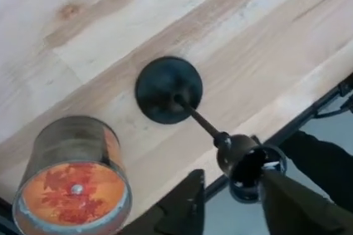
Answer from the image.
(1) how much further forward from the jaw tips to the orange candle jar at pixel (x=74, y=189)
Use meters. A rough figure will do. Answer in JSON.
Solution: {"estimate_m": 0.08}
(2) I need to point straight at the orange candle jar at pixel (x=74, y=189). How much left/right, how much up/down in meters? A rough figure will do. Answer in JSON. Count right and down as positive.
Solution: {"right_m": -0.11, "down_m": 0.06}
